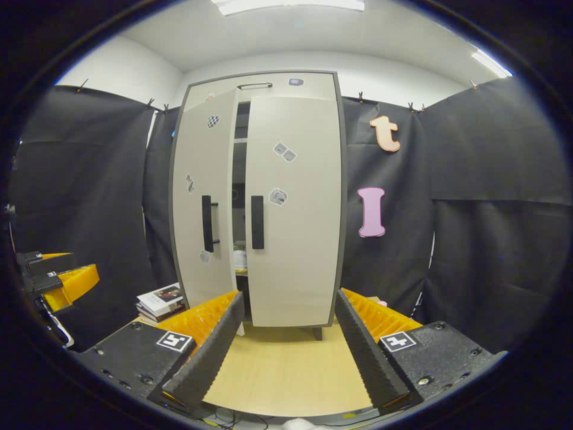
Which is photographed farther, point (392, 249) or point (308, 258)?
point (392, 249)

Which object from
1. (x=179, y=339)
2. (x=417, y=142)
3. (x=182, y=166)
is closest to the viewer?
(x=179, y=339)

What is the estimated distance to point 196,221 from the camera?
46.4 cm

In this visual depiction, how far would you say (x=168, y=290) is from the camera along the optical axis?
0.708m

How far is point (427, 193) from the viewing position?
95.7 cm

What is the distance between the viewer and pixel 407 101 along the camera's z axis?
972mm

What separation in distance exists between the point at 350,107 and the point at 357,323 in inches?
53.73

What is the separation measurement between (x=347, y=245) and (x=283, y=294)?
0.670 meters

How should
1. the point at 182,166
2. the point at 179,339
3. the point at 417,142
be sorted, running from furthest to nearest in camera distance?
the point at 417,142 → the point at 182,166 → the point at 179,339

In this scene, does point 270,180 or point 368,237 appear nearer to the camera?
point 270,180

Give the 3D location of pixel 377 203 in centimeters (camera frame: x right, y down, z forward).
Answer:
(53.3, -7.6, 103.3)

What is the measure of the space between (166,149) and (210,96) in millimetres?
795

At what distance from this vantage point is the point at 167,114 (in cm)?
106.4

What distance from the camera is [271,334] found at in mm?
597

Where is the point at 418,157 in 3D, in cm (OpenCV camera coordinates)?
(84.1, -42.4, 95.7)

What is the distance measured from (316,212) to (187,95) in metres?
0.685

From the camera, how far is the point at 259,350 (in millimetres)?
492

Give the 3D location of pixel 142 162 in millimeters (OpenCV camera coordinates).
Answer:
(-983, -415, 995)

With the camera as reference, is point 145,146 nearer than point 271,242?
No

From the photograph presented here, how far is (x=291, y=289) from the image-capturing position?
518mm

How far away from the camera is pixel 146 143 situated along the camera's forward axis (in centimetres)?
99.8

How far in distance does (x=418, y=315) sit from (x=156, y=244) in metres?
1.954

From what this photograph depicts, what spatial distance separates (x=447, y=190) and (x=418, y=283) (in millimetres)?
711
